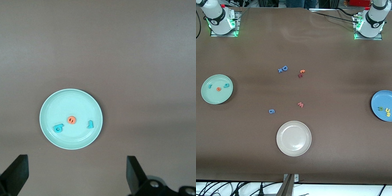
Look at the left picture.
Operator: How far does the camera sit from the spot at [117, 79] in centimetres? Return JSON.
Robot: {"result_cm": 52.9}
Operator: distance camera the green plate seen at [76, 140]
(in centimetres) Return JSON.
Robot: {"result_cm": 54.8}
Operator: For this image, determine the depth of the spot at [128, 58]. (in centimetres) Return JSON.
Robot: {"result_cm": 52.0}
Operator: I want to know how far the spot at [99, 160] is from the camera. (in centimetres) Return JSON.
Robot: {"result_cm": 57.1}
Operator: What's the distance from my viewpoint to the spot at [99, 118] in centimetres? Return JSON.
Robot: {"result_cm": 52.9}
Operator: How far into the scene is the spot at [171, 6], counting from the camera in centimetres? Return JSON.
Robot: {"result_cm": 50.0}
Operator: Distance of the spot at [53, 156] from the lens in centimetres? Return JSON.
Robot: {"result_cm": 56.5}
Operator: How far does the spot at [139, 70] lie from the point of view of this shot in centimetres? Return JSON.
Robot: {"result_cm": 52.7}
